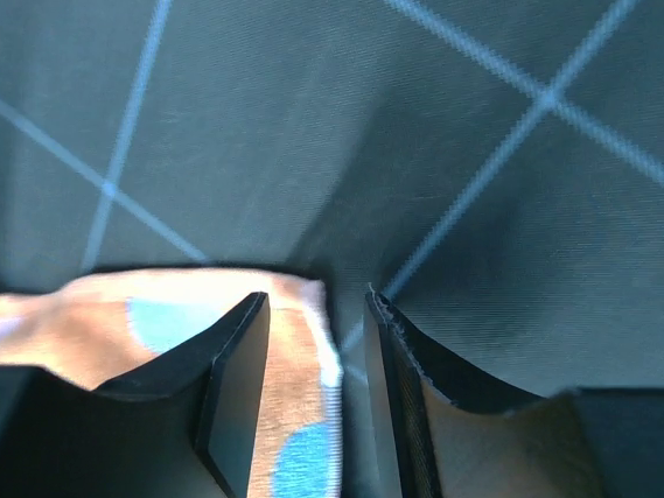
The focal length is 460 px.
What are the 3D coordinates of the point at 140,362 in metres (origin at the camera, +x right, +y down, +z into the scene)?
(-0.074, 0.044, 0.174)

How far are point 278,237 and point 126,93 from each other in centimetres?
7.2

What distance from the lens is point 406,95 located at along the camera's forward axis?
0.124 metres

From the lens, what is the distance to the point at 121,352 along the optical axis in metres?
0.175

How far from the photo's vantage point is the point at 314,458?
6.47 inches

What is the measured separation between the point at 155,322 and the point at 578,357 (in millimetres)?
147

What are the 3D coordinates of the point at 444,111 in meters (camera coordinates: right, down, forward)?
(0.030, -0.037, 0.122)

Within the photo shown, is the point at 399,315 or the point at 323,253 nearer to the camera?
the point at 399,315

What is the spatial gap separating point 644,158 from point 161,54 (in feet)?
0.459

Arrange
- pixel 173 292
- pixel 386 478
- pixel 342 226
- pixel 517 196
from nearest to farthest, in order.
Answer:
1. pixel 386 478
2. pixel 517 196
3. pixel 342 226
4. pixel 173 292

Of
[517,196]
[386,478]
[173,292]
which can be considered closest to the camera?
[386,478]

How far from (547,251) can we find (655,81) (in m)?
0.047

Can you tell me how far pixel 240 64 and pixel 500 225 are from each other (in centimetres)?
8.9

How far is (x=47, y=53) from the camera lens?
159 millimetres

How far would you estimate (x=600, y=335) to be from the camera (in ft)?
0.429

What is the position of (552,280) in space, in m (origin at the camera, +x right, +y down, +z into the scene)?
(0.062, 0.009, 0.130)

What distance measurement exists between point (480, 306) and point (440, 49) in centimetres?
7.4

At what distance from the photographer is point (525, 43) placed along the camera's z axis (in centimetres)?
11.0

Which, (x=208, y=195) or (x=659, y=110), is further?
(x=208, y=195)

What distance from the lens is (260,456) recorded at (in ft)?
0.529

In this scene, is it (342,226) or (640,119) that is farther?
(342,226)

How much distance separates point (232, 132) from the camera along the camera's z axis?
0.146 metres

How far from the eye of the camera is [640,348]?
12.8 cm
